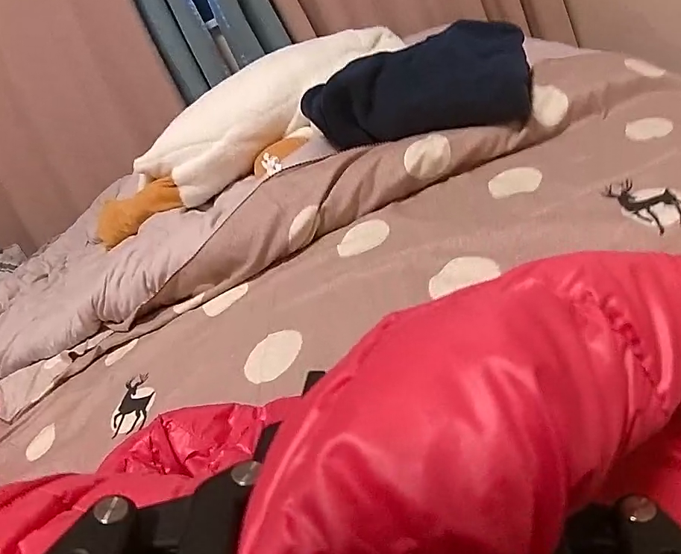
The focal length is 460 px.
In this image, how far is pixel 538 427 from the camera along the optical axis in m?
0.063

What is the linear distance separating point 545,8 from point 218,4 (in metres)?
1.046

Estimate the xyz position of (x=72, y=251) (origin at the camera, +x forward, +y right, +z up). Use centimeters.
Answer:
(112.9, -75.4, 6.9)

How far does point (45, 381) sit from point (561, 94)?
953mm

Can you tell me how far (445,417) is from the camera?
0.212 ft

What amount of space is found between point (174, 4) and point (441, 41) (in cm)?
99.2

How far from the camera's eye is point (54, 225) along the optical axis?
1.493 m

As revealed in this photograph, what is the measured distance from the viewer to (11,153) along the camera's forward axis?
4.387ft

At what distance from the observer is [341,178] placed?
0.606 m

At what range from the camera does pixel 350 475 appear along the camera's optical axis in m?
0.061

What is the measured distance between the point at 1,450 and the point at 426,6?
152.7cm

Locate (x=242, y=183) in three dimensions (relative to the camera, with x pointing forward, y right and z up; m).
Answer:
(0.803, -0.179, 0.168)

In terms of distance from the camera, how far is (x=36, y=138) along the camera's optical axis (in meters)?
1.334

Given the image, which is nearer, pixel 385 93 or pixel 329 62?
pixel 385 93

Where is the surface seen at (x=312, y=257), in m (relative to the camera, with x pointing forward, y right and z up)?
(0.591, -0.036, 0.024)

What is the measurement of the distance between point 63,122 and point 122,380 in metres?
1.231

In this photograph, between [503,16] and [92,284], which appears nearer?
[92,284]

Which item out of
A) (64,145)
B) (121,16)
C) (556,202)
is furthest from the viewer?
(64,145)

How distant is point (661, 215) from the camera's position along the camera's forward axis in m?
0.342

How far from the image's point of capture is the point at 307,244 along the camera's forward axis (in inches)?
24.44

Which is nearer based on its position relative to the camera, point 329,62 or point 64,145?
point 329,62

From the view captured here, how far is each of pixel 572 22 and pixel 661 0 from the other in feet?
1.597

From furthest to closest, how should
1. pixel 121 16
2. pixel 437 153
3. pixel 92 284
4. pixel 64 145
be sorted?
pixel 64 145, pixel 121 16, pixel 92 284, pixel 437 153
